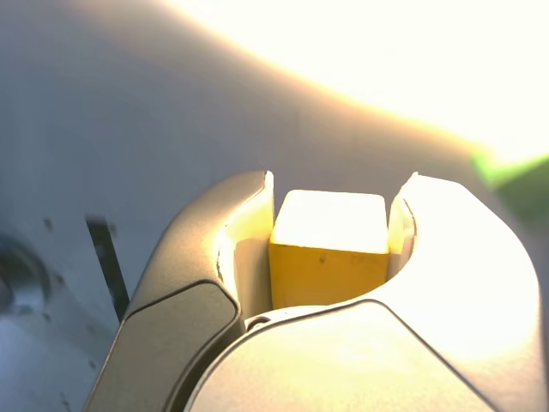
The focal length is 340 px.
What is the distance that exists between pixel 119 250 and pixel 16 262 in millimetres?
110

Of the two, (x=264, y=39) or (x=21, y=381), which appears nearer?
(x=264, y=39)

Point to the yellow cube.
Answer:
(330, 249)

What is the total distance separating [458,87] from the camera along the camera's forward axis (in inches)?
7.60

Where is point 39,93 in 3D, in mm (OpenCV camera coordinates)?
(-169, -82, 240)

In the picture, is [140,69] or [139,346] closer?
[139,346]

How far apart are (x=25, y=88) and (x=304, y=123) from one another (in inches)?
8.00

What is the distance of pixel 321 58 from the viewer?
0.20 meters

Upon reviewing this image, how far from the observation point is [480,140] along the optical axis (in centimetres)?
20.5

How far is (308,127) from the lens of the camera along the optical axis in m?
0.22

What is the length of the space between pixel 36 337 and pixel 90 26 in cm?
36.1

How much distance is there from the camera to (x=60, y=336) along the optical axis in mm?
381

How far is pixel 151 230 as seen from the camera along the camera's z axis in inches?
11.16

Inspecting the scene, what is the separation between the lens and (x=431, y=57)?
7.41 inches

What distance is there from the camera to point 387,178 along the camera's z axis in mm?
227

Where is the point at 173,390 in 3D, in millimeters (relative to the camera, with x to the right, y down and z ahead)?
(-17, 31, 57)

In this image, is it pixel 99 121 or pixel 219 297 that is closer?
pixel 219 297

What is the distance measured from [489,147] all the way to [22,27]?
12.19 inches
